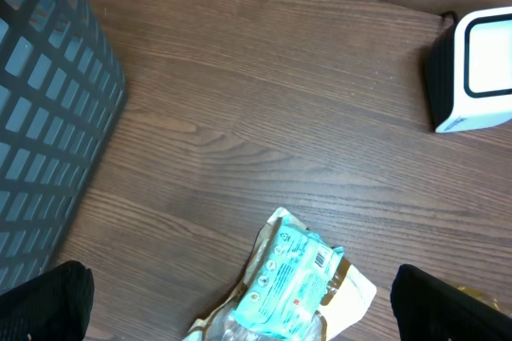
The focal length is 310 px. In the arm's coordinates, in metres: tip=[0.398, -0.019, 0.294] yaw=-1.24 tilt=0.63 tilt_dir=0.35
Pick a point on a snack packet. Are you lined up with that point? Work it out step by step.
Snack packet: pixel (303, 294)
Where the gripper would land, going straight down: (238, 239)
Gap right in the picture ≈ 0.071 m
Gap up in the picture ≈ -0.056 m
Picture right, in the arm's axes = (cos(yaw), sin(yaw)) = (cos(-1.24), sin(-1.24)) = (0.325, -0.946)
Picture up, in the arm's axes = (-sin(yaw), cos(yaw)) = (0.946, 0.325)
Move = gap right * picture right + gap up * picture up = 0.071 * (0.325, -0.946) + (-0.056) * (0.946, 0.325) = (-0.030, -0.085) m
Target = tip + move = (0.398, -0.019) + (-0.030, -0.085) = (0.368, -0.104) m
Length of the move = sqrt((-0.030)^2 + (-0.085)^2) = 0.090 m
Lined up (within 0.02 m)? 0.090 >= 0.02, so no
